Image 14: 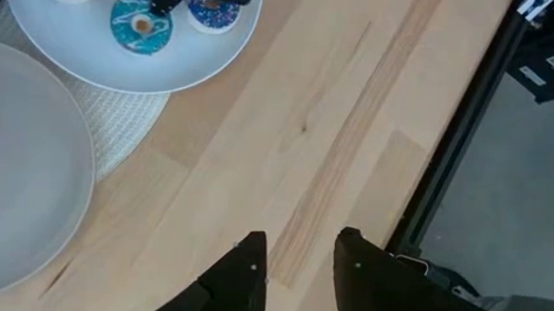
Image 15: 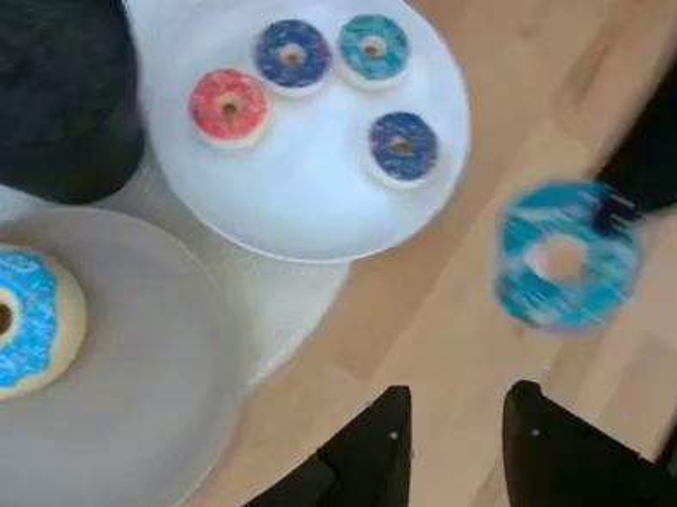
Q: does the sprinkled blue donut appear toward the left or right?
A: right
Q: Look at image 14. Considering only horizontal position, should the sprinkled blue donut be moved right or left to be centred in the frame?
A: right
